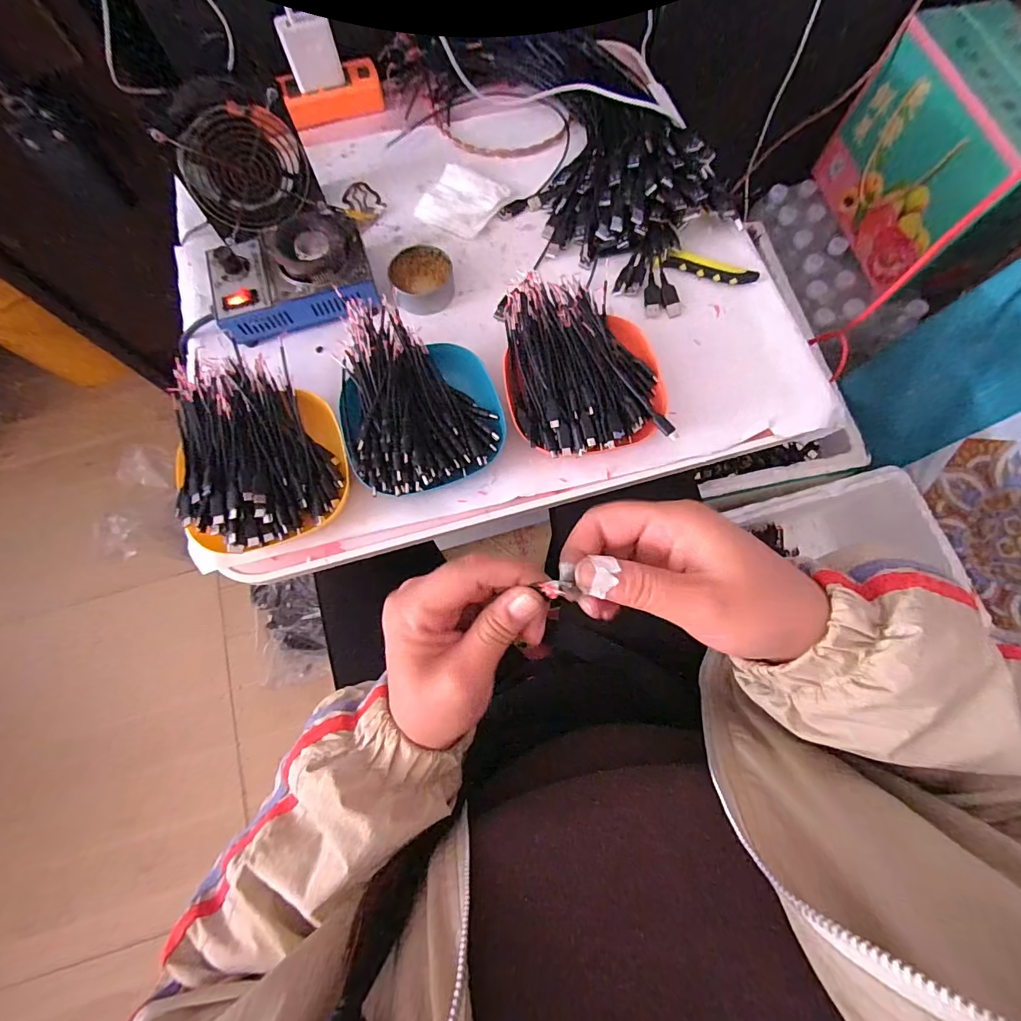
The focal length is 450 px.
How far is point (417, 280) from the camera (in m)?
0.452
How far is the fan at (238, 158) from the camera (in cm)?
44.9
